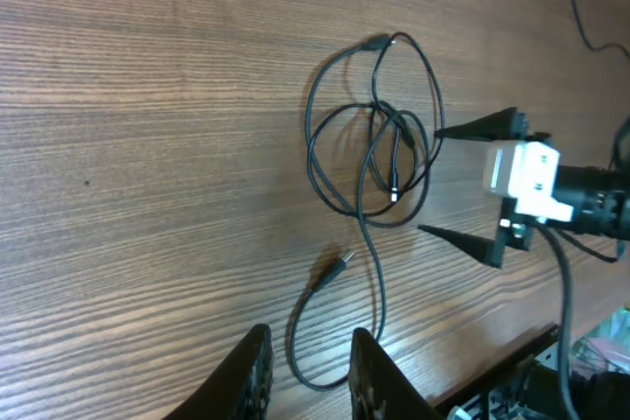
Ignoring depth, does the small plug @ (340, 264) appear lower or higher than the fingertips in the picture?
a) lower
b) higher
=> b) higher
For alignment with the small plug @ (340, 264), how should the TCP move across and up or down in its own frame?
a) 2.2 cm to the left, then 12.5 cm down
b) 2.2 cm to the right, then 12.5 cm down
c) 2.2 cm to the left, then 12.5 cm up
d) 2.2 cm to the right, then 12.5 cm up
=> b) 2.2 cm to the right, then 12.5 cm down
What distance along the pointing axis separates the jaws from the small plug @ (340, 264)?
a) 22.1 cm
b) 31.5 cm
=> a) 22.1 cm
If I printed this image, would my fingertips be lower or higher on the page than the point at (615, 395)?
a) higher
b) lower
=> a) higher
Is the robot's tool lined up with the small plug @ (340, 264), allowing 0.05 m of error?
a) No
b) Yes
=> a) No
